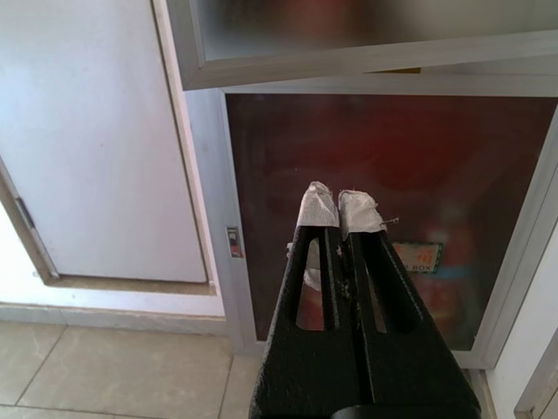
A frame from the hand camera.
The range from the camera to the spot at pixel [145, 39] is 37 inches.
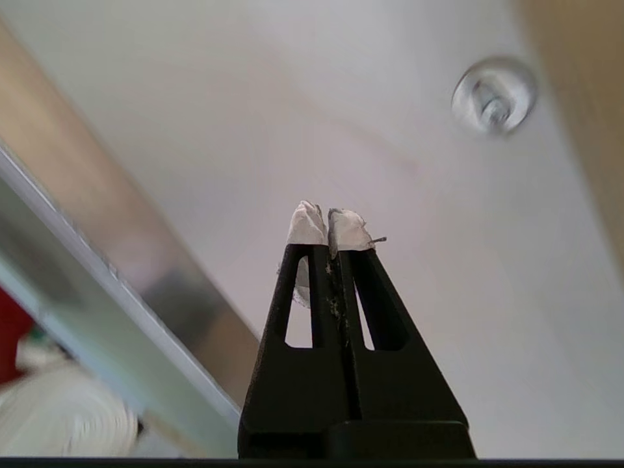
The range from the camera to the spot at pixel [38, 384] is 23 inches.
